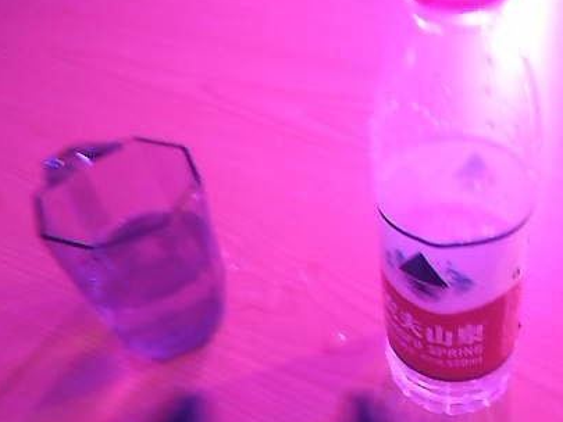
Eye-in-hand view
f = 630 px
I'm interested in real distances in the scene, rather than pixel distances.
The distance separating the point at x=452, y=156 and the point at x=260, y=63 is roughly 40.8 cm.
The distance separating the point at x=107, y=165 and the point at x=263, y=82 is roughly 25.1 cm.
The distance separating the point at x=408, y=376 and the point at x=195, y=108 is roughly 32.5 cm.
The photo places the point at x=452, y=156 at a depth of 21.0 cm.
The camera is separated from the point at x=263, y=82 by 56.6 cm.
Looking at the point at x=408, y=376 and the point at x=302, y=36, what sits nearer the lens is the point at x=408, y=376.
